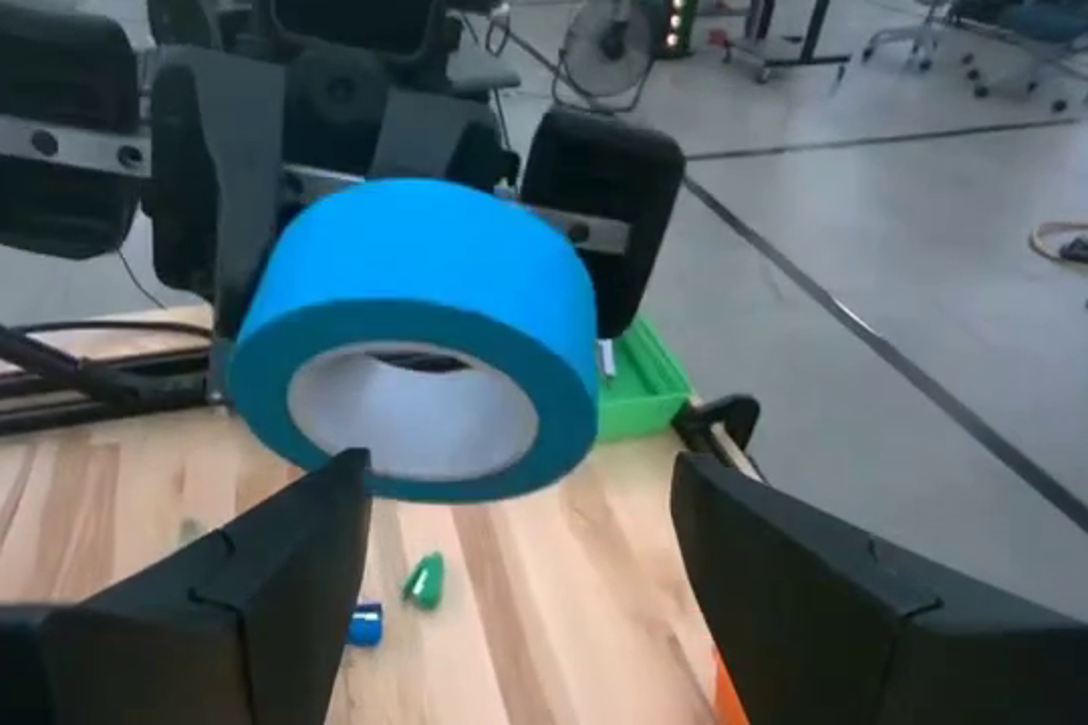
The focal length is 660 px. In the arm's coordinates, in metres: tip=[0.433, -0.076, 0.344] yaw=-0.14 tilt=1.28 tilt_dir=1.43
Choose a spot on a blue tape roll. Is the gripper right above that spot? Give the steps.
Blue tape roll: at (418, 268)
Where the gripper would land: (525, 476)
Error right in the picture ≈ -0.016 m
Error up in the picture ≈ 0.002 m
Picture right, in the arm's axes = (cos(yaw), sin(yaw)) = (cos(-0.14), sin(-0.14)) = (0.990, -0.140)
Picture up, in the arm's axes = (-sin(yaw), cos(yaw)) = (0.140, 0.990)
Move = error right × picture right + error up × picture up = -0.016 × (0.990, -0.140) + 0.002 × (0.140, 0.990) = (-0.016, 0.004) m
Target = tip + move = (0.433, -0.076) + (-0.016, 0.004) = (0.417, -0.072) m
Length of the move = √((-0.016)² + 0.004²) = 0.016 m
Lined up (within 0.02 m)? 0.016 < 0.02, so yes
